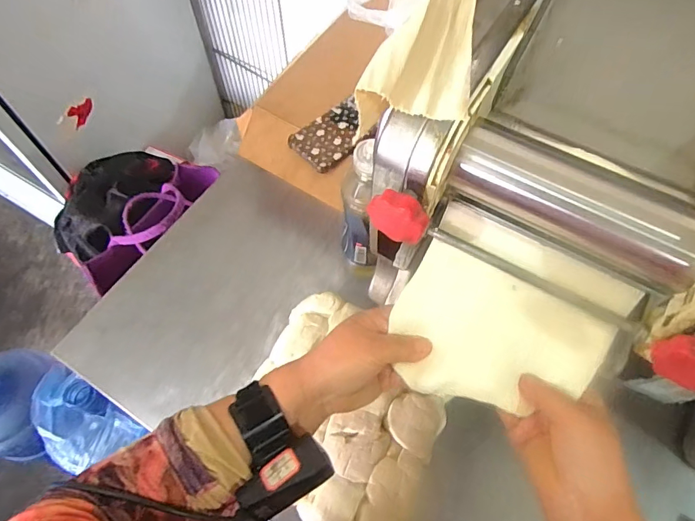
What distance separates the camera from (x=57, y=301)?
1434 millimetres

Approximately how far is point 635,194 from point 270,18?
0.943 m

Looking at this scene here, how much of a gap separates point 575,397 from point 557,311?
0.068m

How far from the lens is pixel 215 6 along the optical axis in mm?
1124

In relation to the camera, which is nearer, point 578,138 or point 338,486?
point 578,138

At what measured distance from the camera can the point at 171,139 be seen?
4.191 ft

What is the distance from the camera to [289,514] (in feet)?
1.632

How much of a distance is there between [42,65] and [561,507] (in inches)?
43.74

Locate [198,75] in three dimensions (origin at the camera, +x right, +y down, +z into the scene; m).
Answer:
(-0.420, -0.520, 1.263)

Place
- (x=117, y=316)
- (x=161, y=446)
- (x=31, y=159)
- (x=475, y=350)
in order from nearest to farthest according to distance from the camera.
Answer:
(x=161, y=446)
(x=475, y=350)
(x=117, y=316)
(x=31, y=159)

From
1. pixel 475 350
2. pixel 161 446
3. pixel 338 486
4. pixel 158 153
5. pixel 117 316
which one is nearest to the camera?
pixel 161 446

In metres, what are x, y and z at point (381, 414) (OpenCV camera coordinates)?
(0.039, 0.174, 0.509)

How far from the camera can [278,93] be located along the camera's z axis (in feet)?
2.295

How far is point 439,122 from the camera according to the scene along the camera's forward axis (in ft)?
0.998

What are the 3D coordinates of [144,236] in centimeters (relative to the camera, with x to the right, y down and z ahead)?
(-36.3, -4.3, 80.3)

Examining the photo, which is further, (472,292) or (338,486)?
(338,486)

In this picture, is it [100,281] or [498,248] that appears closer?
[498,248]

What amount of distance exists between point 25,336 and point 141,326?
1.051 m

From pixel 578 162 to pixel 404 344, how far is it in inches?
7.95

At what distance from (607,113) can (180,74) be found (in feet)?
3.756

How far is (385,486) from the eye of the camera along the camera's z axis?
0.475 meters

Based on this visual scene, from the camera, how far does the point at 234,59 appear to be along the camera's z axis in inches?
49.05

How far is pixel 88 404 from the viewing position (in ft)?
2.943
